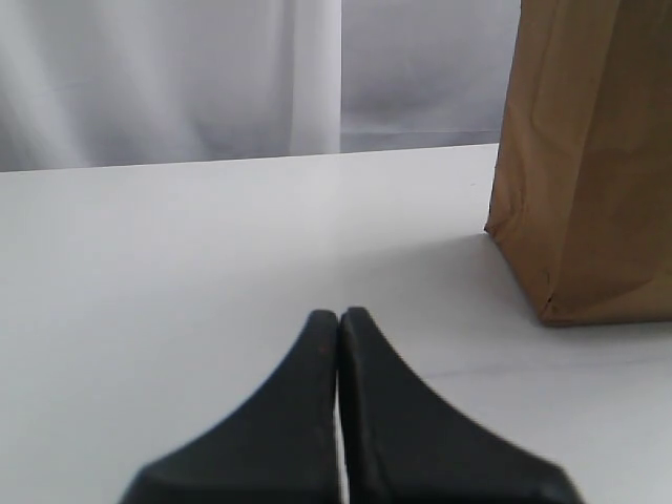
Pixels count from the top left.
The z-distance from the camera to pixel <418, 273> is 44.2 centimeters.
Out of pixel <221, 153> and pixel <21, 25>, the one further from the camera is pixel <221, 153>.
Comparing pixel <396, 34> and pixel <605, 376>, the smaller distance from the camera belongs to pixel <605, 376>.
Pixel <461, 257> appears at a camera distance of 45.8 centimeters.
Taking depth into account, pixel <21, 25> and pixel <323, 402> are 68.2 centimeters apart.
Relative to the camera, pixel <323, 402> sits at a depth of 7.8 centimeters.
